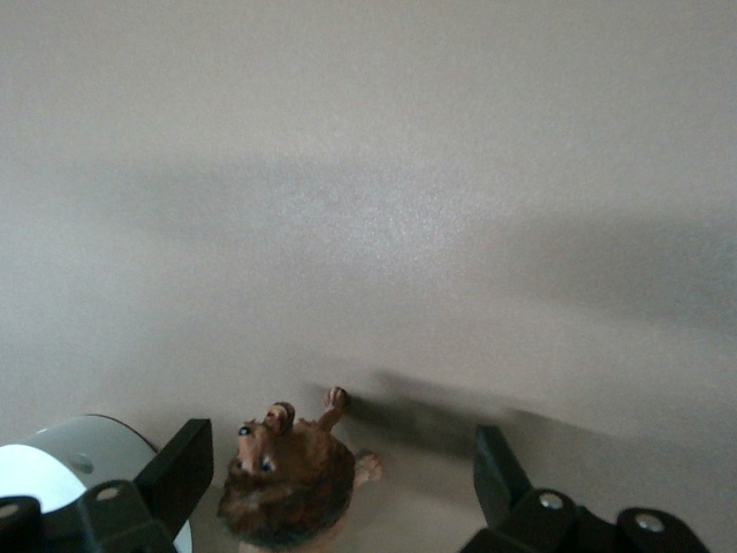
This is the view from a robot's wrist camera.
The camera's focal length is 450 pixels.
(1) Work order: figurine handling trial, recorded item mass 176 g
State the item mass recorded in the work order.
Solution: The work order records an item mass of 176 g.
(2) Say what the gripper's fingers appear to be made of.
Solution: They appear to be made of black plastic, with metal screws.
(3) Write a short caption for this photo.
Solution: A small brown animal figurine with a shaggy mane sits between the black fingers of a gripper, beside a pale rounded object.
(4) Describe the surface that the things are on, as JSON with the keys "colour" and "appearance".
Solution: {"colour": "light grey", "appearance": "plain and smooth, with soft shadows"}
